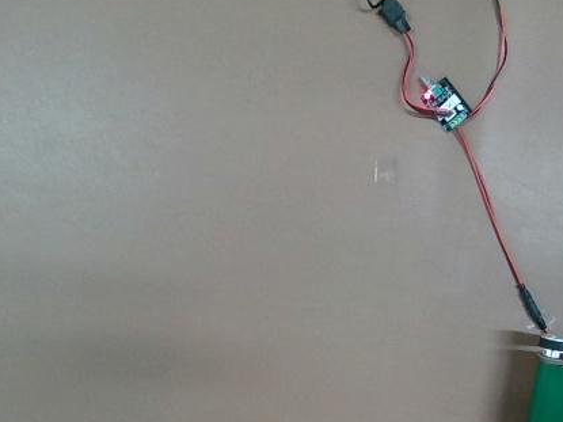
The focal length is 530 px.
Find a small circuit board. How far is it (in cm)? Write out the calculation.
Location: (440, 97)
Edge pixels: (430, 81), (460, 123)
Apparent span = √((460 - 430)² + (123 - 81)²) = 52 px
Actual span ≈ 5.6 cm
Distance from the camera = focal length × actual span / apparent span = 530 × 5.6 / 52 = 57.1 cm
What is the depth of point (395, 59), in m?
0.567
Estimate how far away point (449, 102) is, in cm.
56.7
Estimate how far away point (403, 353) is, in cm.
61.2
